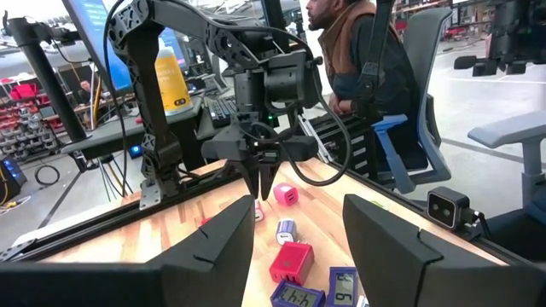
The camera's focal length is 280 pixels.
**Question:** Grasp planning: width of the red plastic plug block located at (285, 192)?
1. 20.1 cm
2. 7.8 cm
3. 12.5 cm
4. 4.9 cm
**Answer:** 4

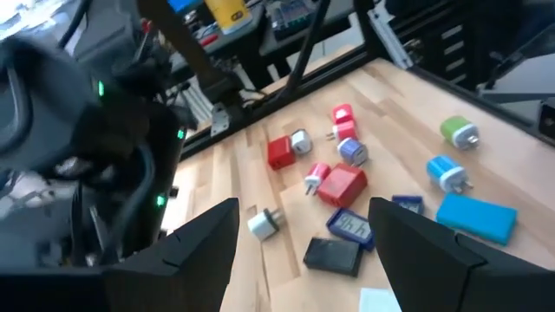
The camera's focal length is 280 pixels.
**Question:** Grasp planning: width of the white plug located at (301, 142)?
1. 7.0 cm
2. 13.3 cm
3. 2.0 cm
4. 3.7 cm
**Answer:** 4

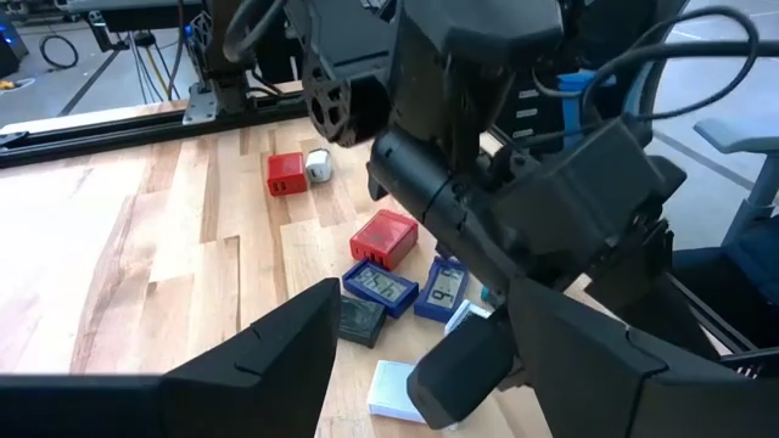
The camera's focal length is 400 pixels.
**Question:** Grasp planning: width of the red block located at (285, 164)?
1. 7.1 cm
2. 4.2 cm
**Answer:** 2

